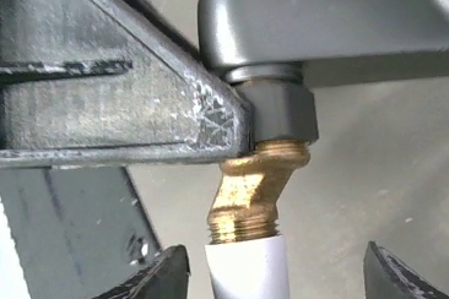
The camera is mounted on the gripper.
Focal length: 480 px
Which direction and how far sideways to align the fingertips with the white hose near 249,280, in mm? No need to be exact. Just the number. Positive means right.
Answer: -7
